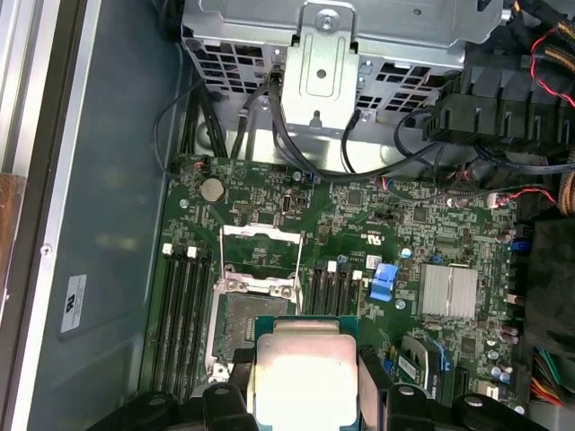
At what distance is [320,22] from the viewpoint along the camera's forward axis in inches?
9.33

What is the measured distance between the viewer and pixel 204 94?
0.322 meters

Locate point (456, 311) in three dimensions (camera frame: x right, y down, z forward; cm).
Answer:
(14.1, 7.6, 29.1)

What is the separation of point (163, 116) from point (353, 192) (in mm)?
170

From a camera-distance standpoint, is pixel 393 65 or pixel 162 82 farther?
pixel 162 82

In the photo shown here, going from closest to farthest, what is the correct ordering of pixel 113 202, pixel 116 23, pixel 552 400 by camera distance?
pixel 116 23, pixel 113 202, pixel 552 400

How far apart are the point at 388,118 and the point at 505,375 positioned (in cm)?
24.3

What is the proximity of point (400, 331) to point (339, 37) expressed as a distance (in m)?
0.234

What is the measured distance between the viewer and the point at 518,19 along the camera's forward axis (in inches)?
8.52

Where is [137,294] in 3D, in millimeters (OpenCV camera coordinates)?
(-117, 60, 279)

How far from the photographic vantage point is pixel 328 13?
237mm

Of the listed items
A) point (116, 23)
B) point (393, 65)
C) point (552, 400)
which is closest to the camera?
point (116, 23)

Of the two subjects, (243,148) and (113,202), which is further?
(243,148)

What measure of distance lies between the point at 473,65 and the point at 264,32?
0.140 meters

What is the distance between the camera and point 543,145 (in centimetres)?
24.4

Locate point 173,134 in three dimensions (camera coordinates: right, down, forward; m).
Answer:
(-0.098, -0.075, 0.313)

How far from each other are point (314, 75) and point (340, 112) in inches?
1.18

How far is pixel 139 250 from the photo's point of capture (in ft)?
0.891

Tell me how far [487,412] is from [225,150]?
0.917 ft

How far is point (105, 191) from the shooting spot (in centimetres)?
20.1

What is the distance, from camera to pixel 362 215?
0.308 meters

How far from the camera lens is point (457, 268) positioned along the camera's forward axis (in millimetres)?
298

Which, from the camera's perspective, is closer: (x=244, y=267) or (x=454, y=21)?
(x=454, y=21)
